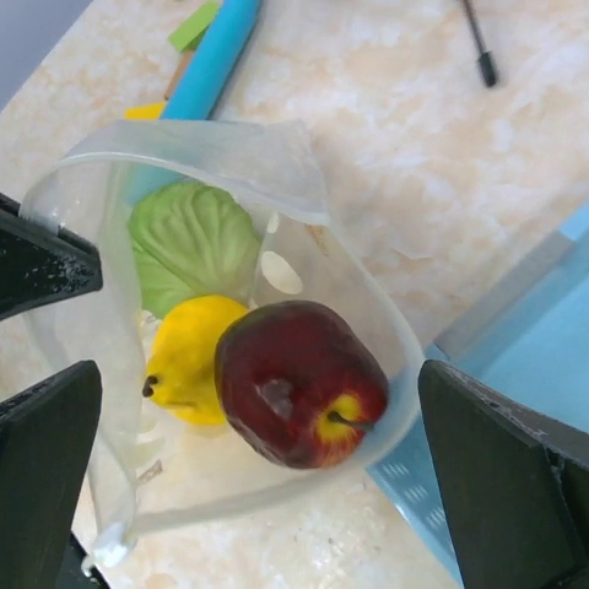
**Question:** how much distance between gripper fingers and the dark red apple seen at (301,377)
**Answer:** The dark red apple seen at (301,377) is 0.074 m away.

